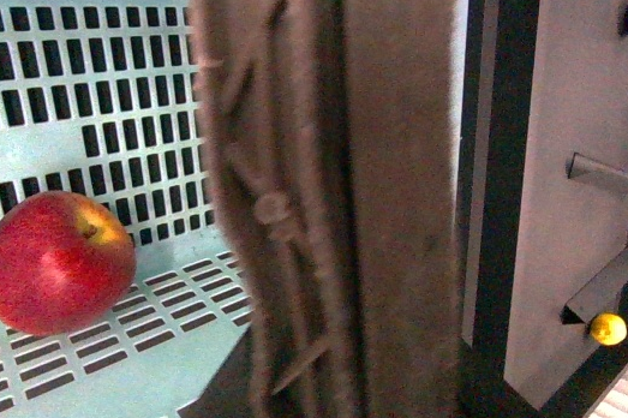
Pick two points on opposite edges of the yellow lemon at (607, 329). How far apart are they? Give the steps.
Real size ≈ 7.6 cm
Opposite edges: (597, 340), (620, 317)
Size in the image = √((620 − 597)² + (340 − 317)²) = 33 px
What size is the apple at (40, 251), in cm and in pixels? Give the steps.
Real size ≈ 7.7 cm
Opposite edges: (5, 215), (102, 313)
Size in the image = √((102 − 5)² + (313 − 215)²) = 138 px
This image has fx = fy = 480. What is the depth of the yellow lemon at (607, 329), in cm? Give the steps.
Depth = focal length × real size ÷ size in the image = 480 × 7.6 ÷ 33 = 110.5 cm
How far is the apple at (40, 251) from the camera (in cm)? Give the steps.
Depth = focal length × real size ÷ size in the image = 480 × 7.7 ÷ 138 = 26.8 cm
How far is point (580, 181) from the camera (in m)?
0.866
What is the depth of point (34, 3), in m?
0.276
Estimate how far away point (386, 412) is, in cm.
6.6
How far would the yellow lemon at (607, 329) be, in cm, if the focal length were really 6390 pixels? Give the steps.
Depth = focal length × real size ÷ size in the image = 6390 × 7.6 ÷ 33 = 1471.6 cm
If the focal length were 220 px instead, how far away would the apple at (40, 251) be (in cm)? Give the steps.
Depth = focal length × real size ÷ size in the image = 220 × 7.7 ÷ 138 = 12.3 cm
